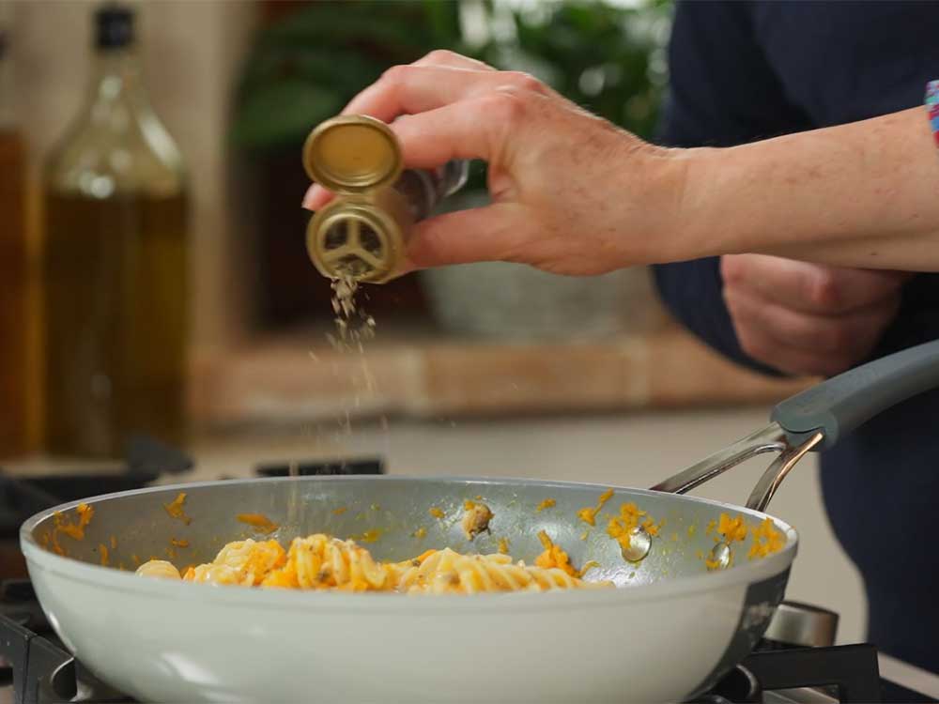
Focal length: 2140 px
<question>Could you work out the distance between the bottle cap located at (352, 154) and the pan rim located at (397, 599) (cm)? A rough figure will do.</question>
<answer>24 centimeters</answer>
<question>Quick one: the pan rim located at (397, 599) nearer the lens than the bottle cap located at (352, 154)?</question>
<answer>yes</answer>
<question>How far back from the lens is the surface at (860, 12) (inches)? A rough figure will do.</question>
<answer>47 inches</answer>
